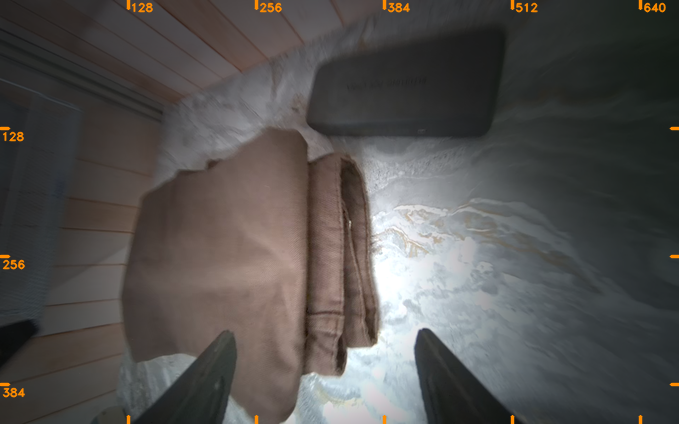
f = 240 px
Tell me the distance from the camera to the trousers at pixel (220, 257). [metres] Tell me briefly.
Somewhere near 0.248 meters.
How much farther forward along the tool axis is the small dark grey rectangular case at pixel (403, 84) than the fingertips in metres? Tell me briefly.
The small dark grey rectangular case at pixel (403, 84): 0.148 meters.
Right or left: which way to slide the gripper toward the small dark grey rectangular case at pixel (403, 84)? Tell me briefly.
Pretty sure it's right.
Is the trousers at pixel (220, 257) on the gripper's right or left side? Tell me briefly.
It's left for the trousers at pixel (220, 257).
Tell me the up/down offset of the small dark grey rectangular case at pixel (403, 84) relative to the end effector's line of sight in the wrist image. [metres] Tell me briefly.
Roughly 0.085 meters up.
